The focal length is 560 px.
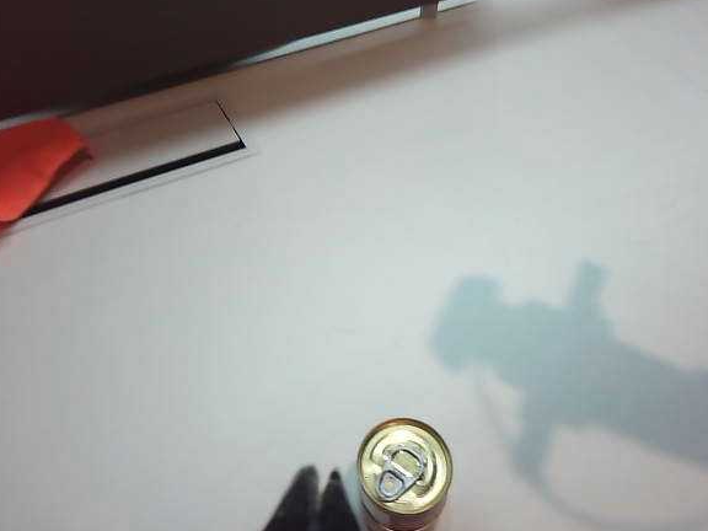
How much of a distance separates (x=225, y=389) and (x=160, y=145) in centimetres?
30.5

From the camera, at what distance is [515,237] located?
51.6cm

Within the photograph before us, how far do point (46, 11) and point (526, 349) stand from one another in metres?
0.538

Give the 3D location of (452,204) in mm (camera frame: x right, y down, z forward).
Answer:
(97, -60, 544)

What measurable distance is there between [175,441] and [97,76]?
0.416 meters

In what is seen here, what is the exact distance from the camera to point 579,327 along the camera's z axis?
453mm

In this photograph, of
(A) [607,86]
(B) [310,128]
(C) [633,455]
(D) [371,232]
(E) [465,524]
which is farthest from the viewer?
(A) [607,86]

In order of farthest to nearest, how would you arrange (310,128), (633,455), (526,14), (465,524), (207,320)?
(526,14) → (310,128) → (207,320) → (633,455) → (465,524)

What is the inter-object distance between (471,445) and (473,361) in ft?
0.222

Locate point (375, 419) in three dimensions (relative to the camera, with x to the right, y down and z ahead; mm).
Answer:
(16, 113, 408)

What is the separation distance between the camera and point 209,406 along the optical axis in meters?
0.419

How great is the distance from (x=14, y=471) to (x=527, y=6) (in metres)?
0.798

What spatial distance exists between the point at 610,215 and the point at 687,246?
72 mm

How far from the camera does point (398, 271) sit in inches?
19.47

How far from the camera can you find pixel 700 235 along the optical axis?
1.682ft

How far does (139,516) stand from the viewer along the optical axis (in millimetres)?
372

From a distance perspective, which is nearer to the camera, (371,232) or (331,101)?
(371,232)

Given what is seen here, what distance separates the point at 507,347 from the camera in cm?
44.3

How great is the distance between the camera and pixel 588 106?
0.639m

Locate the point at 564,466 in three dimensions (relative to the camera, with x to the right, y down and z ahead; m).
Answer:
(0.147, 0.140, 0.384)

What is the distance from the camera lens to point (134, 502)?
378 mm

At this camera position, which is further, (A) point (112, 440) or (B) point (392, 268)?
(B) point (392, 268)

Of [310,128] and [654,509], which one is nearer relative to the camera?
[654,509]
